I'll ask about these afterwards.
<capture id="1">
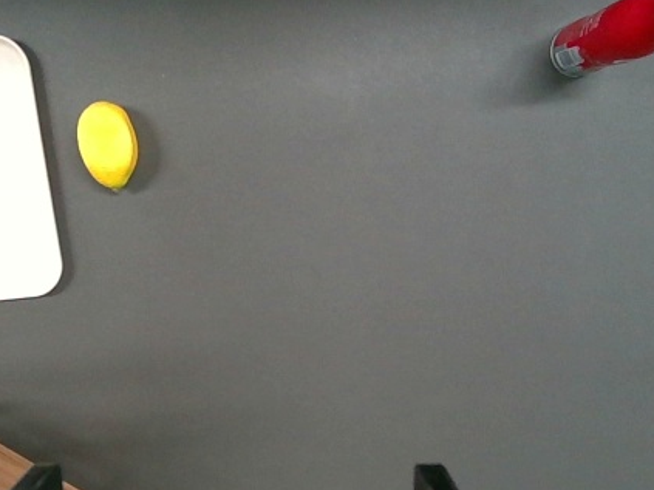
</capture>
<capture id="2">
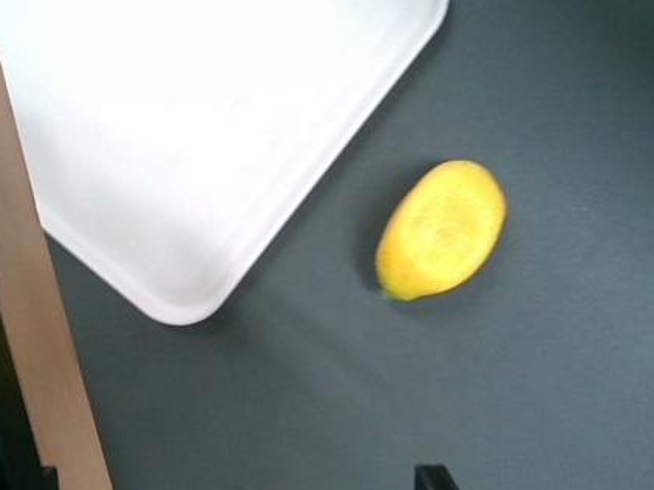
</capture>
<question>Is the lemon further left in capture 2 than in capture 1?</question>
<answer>no</answer>
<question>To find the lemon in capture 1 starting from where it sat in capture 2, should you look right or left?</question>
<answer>left</answer>
